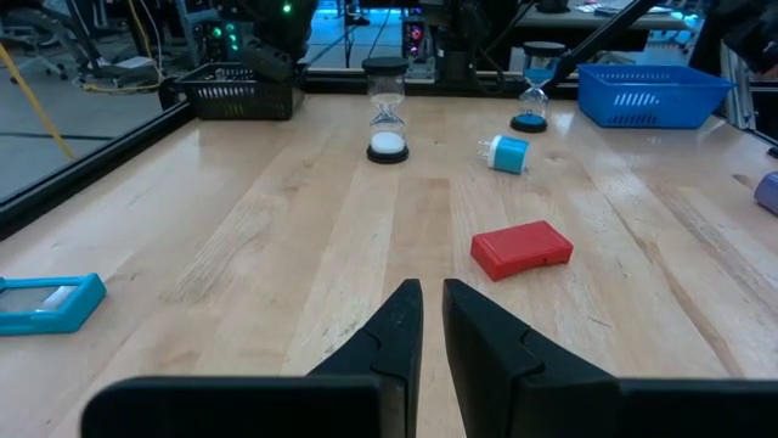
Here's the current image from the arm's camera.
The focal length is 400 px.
**Tell me whether the jaws would still fall short of the red block once pushed 80 mm along their axis. (Y/N)**
Y

**left or right of the jaws: the sand timer @ <384, 68>**
left

**Which vertical way does the arm shift, in its camera's picture, to aim straight at the sand timer @ <384, 68>?**
up

**Tell me whether the red block sits left of the fingers. (Y/N)**
N

